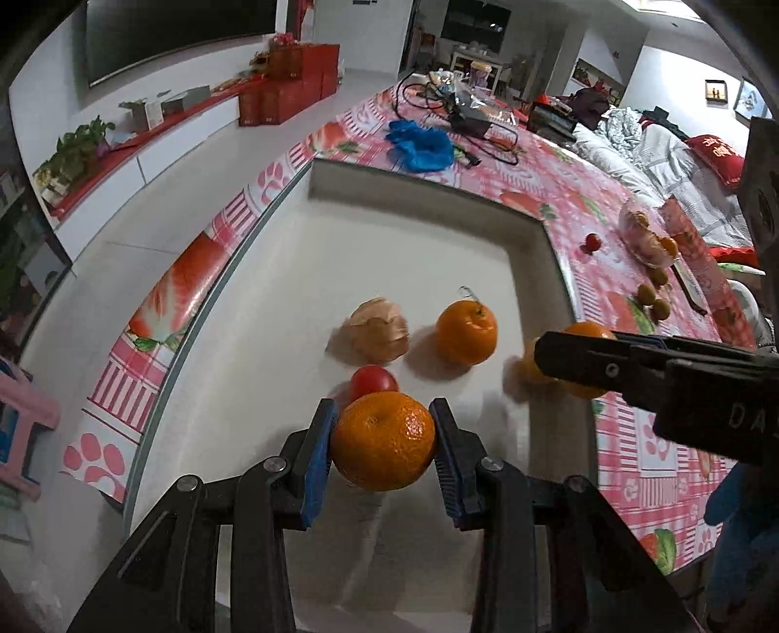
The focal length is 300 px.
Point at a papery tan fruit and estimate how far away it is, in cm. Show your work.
Pixel: (378, 331)
Edges: (359, 306), (398, 358)
Span in the image = √((398 - 359)² + (358 - 306)²) = 65 px
Actual span ≈ 3.3 cm
Distance from the camera = focal length × actual span / span in the image = 300 × 3.3 / 65 = 15.2 cm
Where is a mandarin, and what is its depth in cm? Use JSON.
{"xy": [383, 448], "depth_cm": 8.9}
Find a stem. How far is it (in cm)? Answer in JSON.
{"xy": [479, 309], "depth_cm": 15.0}
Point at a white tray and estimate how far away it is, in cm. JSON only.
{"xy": [429, 229], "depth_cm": 23.4}
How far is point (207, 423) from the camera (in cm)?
12.7
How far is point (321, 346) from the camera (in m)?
0.16
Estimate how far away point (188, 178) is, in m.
1.13
